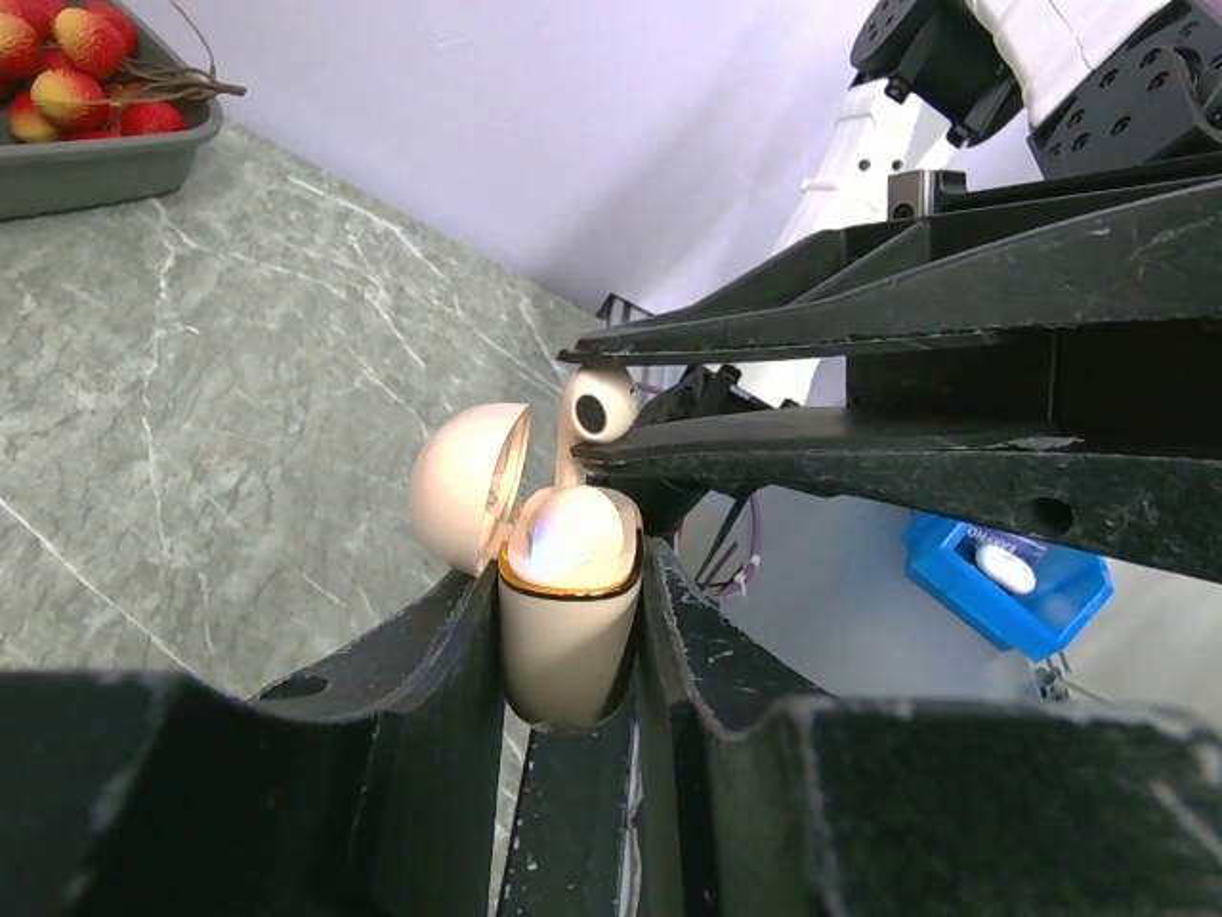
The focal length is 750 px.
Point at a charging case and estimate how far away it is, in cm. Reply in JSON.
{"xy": [566, 621], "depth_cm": 10.7}
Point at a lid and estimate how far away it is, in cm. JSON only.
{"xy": [464, 482], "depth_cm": 10.6}
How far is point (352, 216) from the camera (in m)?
0.643
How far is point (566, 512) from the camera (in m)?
0.114
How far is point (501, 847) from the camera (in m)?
0.371
